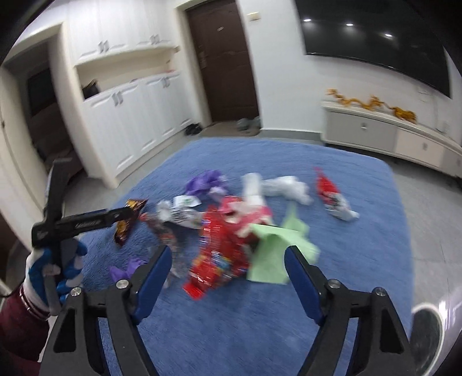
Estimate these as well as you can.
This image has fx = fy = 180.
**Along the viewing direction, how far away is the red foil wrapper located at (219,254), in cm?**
16 cm

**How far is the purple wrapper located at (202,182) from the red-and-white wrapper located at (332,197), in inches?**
8 in

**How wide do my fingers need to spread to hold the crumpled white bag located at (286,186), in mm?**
35 mm

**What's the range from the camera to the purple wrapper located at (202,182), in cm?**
27 cm

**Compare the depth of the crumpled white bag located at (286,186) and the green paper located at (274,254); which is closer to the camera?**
the green paper

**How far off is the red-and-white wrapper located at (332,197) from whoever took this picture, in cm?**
22 cm

